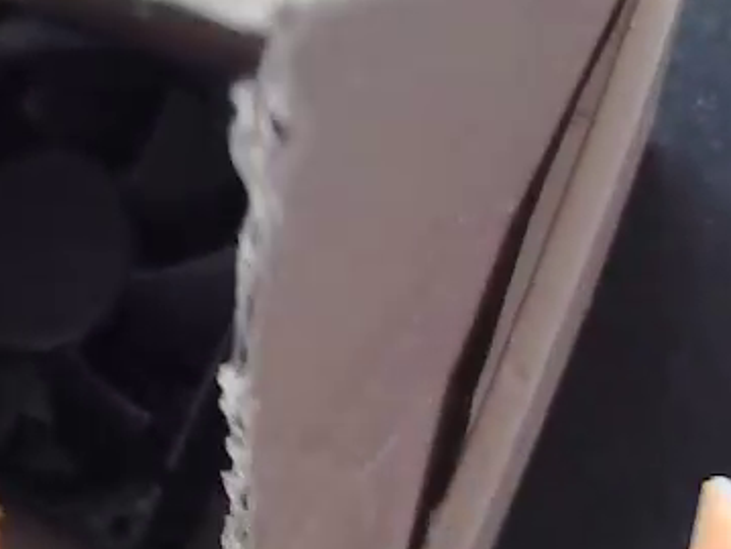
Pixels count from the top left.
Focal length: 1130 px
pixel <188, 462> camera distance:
0.225 meters
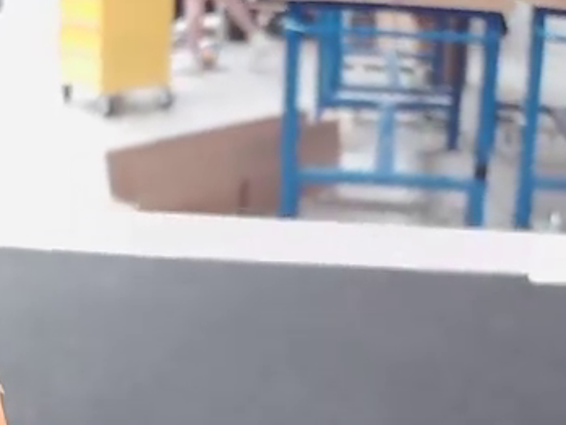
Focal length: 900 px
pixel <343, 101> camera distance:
4.359 meters
